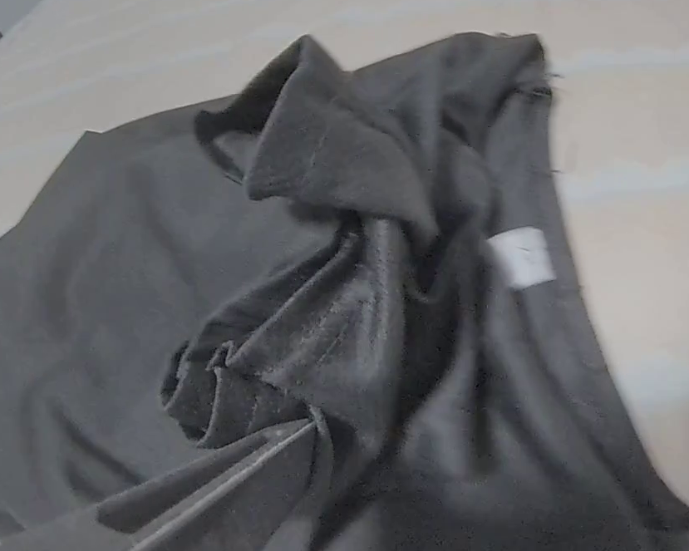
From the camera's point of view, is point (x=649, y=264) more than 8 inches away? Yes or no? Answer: no
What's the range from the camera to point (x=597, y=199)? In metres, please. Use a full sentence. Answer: Point (x=597, y=199) appears at a camera distance of 0.132 metres.
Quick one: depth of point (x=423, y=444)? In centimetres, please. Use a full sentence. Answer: In this image, the depth of point (x=423, y=444) is roughly 10.9 centimetres.
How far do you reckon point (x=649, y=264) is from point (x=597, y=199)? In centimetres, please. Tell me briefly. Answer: Straight-line distance, point (x=649, y=264) to point (x=597, y=199): 3.1 centimetres.
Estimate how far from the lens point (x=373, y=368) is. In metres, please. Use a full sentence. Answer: Point (x=373, y=368) appears at a camera distance of 0.108 metres.
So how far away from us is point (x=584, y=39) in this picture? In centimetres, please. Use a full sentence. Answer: Point (x=584, y=39) has a depth from the camera of 17.2 centimetres.
